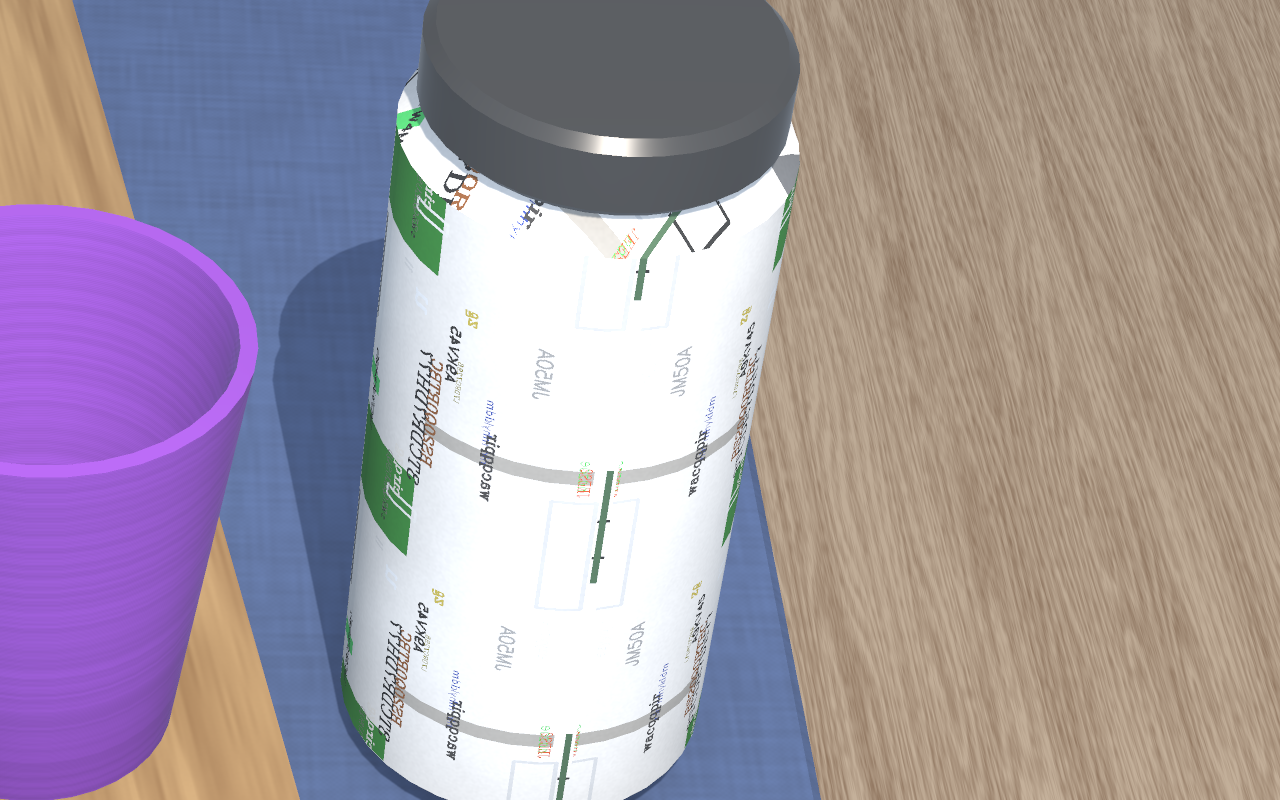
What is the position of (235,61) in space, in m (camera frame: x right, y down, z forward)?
(-0.091, -0.076, 0.850)

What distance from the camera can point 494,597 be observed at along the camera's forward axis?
0.64 metres

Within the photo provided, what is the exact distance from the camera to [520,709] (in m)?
0.66

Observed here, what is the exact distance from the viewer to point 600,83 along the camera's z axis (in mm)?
594

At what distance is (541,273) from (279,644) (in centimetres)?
14.0

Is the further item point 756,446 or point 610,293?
point 756,446

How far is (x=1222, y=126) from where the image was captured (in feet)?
8.08

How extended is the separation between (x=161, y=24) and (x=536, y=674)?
0.859 feet

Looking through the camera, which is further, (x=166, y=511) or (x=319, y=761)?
(x=319, y=761)

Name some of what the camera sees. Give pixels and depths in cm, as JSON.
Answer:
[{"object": "jar", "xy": [564, 386], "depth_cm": 61.0}]

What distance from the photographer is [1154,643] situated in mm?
2068

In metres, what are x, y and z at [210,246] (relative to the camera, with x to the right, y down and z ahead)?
(-0.091, -0.032, 0.798)

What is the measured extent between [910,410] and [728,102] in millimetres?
1609

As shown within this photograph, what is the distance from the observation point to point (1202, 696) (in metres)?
2.04

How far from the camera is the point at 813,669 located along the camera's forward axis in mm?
2019

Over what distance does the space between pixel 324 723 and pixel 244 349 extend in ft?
0.29

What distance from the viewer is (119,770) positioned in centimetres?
67.4

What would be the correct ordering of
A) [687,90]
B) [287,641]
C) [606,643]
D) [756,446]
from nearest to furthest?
[687,90], [606,643], [287,641], [756,446]
